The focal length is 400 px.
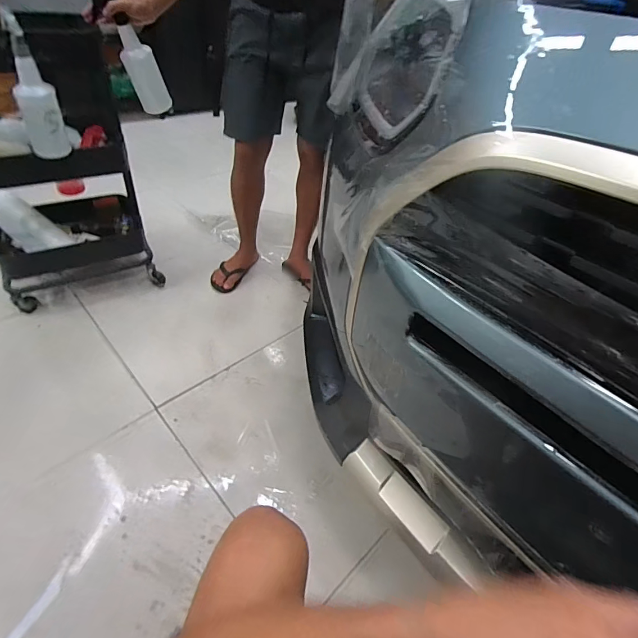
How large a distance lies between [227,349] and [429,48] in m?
1.029

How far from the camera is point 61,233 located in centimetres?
138.8

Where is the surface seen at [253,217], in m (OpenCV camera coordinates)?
(-0.249, -0.390, 1.504)

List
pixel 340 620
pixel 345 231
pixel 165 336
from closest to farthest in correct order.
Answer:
pixel 340 620
pixel 345 231
pixel 165 336

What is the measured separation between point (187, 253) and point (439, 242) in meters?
1.535

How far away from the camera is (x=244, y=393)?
1.206 metres

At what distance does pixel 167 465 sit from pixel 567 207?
4.022ft

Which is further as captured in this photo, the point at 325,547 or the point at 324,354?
the point at 325,547

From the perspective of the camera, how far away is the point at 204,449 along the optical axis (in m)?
1.079

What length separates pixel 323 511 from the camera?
96.5 centimetres

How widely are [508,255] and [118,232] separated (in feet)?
4.812

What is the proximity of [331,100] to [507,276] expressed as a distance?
0.570 meters

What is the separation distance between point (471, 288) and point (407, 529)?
42.8 cm

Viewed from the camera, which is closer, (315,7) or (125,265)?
(315,7)

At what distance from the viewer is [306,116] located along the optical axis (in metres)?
1.238

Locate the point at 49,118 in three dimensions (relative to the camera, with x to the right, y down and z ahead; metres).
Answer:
(-0.674, -0.503, 0.979)

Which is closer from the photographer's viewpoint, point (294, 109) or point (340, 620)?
point (340, 620)

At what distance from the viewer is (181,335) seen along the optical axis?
135.6 cm

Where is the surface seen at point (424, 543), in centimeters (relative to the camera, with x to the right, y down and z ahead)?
(15.8, 33.3, 63.0)

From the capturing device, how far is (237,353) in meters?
1.297

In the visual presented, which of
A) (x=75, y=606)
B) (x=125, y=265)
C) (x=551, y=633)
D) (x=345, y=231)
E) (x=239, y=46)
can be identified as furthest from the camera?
(x=125, y=265)

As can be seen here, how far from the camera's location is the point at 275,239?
1613mm

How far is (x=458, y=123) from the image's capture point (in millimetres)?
498
